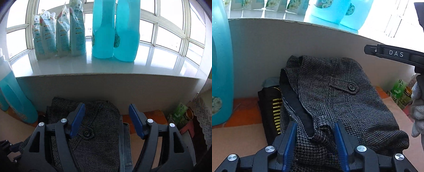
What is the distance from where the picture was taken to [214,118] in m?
0.179

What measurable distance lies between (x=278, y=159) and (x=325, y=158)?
66 mm

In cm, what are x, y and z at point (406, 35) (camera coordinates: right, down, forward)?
(122.2, -71.1, 136.5)

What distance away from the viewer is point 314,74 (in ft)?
0.834

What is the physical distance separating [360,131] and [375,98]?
4.72 inches

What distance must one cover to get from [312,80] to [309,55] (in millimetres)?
87

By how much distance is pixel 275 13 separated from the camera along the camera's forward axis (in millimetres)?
270

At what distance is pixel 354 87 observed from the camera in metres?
0.257

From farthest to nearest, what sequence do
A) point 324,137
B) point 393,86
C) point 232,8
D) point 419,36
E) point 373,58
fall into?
point 419,36
point 393,86
point 373,58
point 232,8
point 324,137

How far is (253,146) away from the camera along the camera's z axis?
0.185 m

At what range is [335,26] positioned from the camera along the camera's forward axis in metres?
0.315

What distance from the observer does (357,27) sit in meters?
0.393

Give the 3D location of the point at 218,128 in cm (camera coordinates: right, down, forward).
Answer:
(-19.0, 8.0, 18.2)

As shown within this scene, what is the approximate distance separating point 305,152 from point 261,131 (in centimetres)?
14.1

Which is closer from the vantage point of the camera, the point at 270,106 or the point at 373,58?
the point at 270,106

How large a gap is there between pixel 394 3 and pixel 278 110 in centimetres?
183.8

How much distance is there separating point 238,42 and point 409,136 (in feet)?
1.711

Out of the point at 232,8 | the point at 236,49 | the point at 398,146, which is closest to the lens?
the point at 398,146

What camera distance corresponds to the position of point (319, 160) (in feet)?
0.368

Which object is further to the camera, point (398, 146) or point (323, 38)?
point (323, 38)

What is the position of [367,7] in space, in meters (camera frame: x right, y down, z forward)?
(0.164, -0.260, 0.343)

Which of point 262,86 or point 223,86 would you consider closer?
point 223,86

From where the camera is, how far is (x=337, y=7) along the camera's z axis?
0.341 metres
